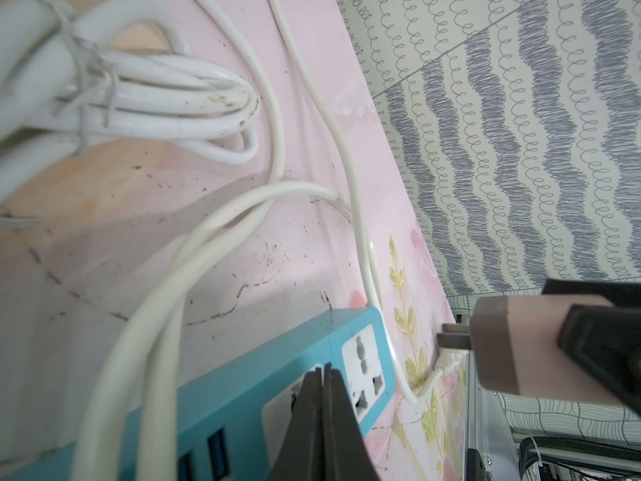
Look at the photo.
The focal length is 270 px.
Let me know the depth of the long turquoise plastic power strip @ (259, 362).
approx. 10.6 centimetres
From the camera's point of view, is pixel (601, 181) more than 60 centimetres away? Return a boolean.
false
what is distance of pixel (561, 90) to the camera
approx. 31.9 centimetres
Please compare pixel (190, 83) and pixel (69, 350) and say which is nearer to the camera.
pixel (69, 350)
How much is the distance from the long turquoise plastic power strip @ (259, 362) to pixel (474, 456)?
approx. 35.6 centimetres
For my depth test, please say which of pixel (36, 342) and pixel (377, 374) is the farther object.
pixel (377, 374)
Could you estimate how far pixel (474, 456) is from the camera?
approx. 32.2 centimetres
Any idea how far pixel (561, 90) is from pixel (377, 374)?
approx. 39.0 centimetres
